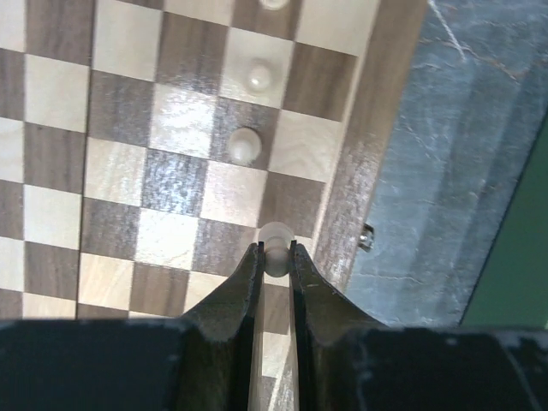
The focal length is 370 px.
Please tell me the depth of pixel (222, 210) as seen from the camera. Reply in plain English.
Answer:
The camera is 19.0 centimetres from pixel (222, 210).
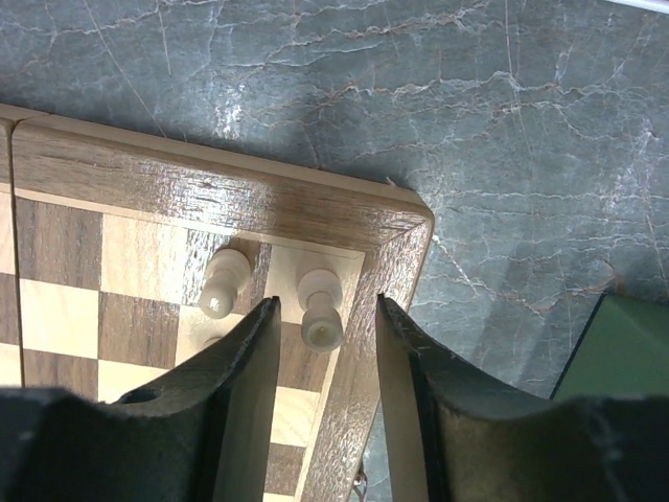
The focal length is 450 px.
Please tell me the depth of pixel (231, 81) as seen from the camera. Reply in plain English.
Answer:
The camera is 16.3 centimetres from pixel (231, 81).
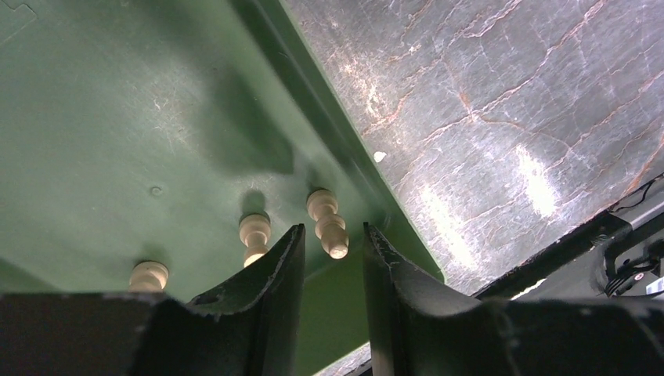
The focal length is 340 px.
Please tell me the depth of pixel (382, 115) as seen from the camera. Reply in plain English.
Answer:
The camera is 16.9 centimetres from pixel (382, 115).
